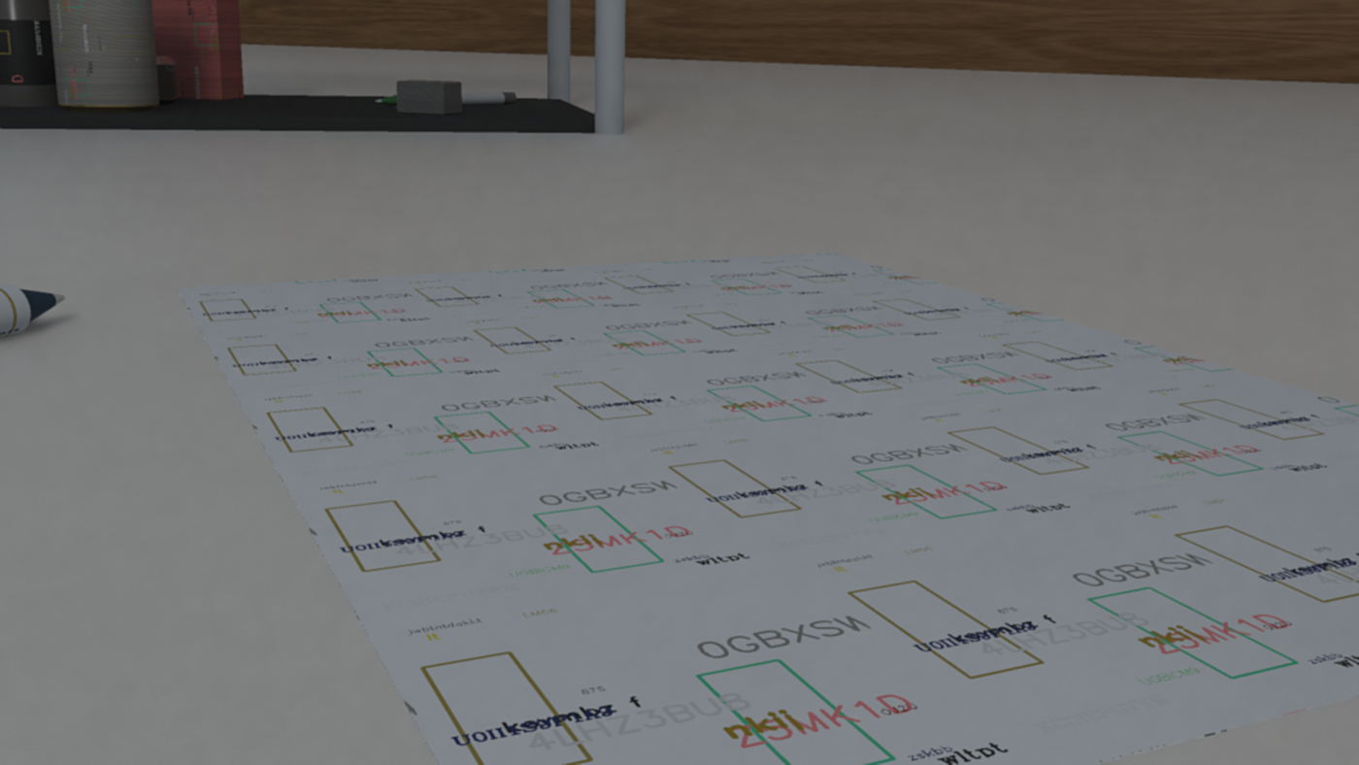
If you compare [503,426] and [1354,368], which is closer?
[503,426]

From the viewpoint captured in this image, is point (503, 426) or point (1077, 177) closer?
point (503, 426)

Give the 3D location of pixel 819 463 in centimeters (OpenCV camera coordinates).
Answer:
(2.4, 1.4, 23.2)

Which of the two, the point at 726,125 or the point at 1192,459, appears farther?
the point at 726,125

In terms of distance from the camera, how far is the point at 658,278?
0.40 metres

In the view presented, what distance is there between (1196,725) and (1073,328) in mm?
211

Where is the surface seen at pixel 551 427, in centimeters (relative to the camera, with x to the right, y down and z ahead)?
(-2.4, 0.8, 24.9)

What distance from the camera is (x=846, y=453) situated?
23.8cm

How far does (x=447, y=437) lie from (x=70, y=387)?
0.279ft

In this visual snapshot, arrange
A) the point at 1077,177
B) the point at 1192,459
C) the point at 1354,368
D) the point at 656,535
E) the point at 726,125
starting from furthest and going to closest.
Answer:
1. the point at 726,125
2. the point at 1077,177
3. the point at 1354,368
4. the point at 1192,459
5. the point at 656,535

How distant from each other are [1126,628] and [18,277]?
330mm

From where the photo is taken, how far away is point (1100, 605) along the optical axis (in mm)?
176

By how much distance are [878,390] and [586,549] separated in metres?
0.11

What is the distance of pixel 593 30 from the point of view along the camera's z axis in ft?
12.50

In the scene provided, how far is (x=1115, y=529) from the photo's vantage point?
0.669 feet

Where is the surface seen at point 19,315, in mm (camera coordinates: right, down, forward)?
(-151, -15, 309)

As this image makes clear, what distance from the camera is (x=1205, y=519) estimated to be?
209mm

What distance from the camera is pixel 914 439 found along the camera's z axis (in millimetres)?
247

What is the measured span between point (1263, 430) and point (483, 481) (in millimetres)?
148

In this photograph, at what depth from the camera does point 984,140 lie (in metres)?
0.99

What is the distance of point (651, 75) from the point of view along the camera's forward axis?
2306mm

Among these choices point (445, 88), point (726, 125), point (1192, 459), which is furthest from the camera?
point (726, 125)

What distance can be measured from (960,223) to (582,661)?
0.41 metres
